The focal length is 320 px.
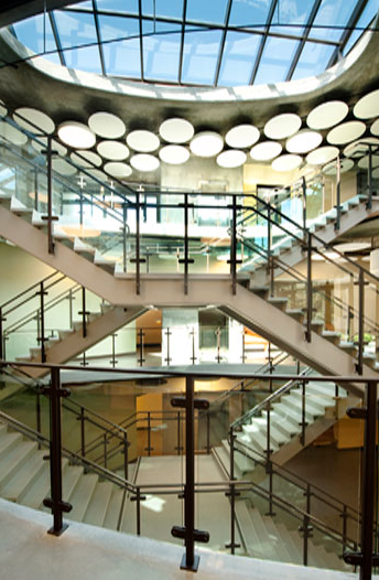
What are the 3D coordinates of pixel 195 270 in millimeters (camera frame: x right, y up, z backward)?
(83, 271, -4431)

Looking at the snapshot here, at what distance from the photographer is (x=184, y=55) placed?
307 inches

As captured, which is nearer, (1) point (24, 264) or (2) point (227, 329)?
(2) point (227, 329)

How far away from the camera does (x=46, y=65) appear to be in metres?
6.58

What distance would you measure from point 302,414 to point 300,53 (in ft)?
26.9

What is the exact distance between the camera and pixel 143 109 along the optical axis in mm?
7611

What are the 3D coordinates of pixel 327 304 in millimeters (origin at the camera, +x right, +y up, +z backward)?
(2088, -219, -4849)

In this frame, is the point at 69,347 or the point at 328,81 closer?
the point at 69,347

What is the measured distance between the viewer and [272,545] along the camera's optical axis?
2804 mm

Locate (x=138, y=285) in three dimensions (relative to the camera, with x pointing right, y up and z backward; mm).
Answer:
(-672, 70, -4214)

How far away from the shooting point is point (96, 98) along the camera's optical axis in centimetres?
726

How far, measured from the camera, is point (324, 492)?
325 centimetres

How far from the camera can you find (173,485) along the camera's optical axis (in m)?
1.98

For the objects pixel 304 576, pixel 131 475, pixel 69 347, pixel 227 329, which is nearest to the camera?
pixel 304 576

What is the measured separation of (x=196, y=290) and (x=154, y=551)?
3221 mm

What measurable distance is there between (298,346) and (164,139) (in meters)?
6.50

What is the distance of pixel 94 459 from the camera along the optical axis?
3.87 m

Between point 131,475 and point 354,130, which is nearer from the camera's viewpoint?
point 131,475

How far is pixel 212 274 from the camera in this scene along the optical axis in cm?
442

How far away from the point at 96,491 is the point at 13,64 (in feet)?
14.9

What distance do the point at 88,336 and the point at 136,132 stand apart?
5239 mm

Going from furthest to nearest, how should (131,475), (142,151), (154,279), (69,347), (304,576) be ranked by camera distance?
(142,151) > (69,347) > (154,279) > (131,475) > (304,576)

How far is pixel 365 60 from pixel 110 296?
681 centimetres
